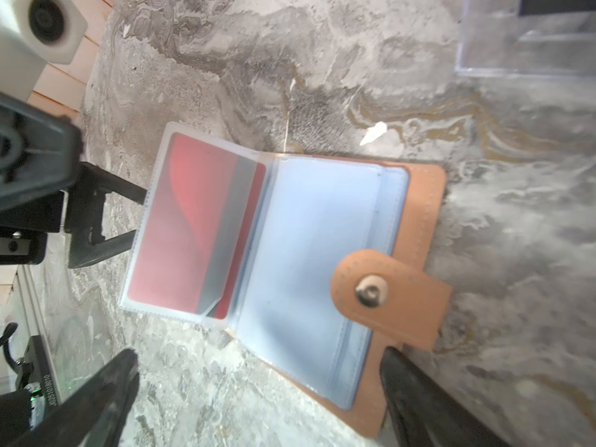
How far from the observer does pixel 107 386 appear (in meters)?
0.069

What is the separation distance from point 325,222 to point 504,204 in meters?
0.063

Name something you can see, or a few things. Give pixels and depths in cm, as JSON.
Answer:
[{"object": "red card", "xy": [188, 229], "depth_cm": 12.1}]

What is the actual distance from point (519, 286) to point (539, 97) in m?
0.062

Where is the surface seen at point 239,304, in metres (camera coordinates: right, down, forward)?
(-0.034, 0.043, 0.140)

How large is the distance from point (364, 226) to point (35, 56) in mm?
173

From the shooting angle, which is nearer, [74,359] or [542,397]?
[542,397]

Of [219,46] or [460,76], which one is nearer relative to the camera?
[460,76]

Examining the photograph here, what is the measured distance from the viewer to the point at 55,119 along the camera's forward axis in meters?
0.054

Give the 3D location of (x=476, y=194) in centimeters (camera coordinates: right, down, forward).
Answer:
(6.5, -1.0, 10.5)

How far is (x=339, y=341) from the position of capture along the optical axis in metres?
0.109

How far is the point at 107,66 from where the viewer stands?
1.061ft

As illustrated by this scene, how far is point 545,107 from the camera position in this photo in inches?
3.94

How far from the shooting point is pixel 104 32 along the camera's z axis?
35.0cm

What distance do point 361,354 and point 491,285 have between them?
5.1cm

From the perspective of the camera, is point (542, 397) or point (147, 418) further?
point (147, 418)

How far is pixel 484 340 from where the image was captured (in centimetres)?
9.7

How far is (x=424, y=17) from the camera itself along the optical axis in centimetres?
12.4
